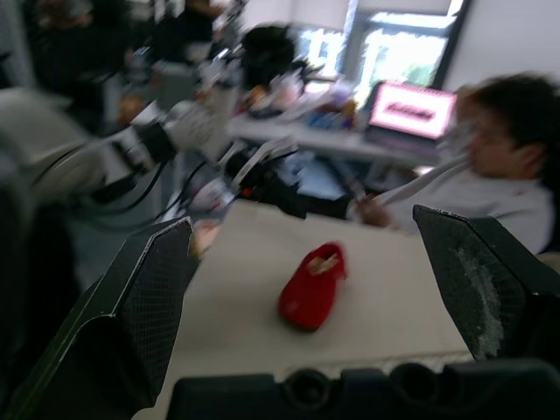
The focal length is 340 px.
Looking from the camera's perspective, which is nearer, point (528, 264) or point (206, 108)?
point (528, 264)

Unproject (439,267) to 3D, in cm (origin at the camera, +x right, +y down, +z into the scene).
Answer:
(4.3, 1.6, 9.1)

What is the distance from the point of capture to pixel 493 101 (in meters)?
0.84

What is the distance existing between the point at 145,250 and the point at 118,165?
37.6cm

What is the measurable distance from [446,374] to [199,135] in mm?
470

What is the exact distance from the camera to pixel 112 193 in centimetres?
42.4

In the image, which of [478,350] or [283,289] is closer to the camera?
[478,350]

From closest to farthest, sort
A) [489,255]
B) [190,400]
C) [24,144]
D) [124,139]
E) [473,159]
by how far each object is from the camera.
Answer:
[190,400] < [489,255] < [24,144] < [124,139] < [473,159]

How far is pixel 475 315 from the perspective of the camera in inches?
2.89

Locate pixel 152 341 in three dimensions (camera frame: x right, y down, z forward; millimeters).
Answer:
(-27, 28, 71)

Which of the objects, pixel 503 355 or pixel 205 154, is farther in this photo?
pixel 205 154

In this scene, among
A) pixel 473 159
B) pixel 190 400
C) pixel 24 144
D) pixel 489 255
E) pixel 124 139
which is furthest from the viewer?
pixel 473 159

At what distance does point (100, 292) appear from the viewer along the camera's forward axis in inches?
2.51

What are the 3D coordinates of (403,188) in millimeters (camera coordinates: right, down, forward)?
(362, -60, 1003)

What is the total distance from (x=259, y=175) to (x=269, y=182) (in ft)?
0.06

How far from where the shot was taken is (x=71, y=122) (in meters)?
0.36

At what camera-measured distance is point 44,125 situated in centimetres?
31.8

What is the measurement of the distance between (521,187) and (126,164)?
87.7 cm

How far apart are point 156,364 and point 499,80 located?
1.04m

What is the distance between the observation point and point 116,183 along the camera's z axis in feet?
1.36

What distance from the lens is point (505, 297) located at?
0.06 m

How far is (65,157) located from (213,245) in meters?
0.31

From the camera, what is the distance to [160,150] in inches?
17.67
